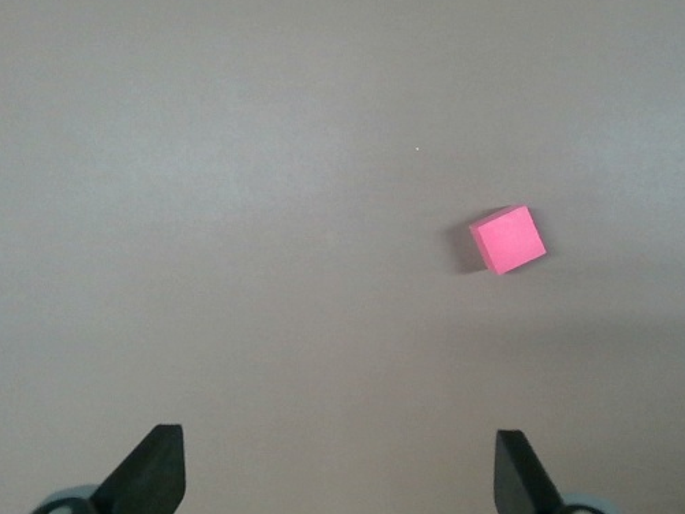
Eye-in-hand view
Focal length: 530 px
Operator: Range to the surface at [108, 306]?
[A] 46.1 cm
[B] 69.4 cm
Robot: B
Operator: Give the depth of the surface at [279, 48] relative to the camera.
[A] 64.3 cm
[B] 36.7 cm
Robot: A
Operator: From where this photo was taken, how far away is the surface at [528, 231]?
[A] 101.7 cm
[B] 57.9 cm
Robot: B
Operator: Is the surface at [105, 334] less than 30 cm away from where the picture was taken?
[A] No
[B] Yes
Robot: A
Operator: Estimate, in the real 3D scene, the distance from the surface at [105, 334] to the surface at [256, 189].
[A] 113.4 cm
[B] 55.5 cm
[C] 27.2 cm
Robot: C
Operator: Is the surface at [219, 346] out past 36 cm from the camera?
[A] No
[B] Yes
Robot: B
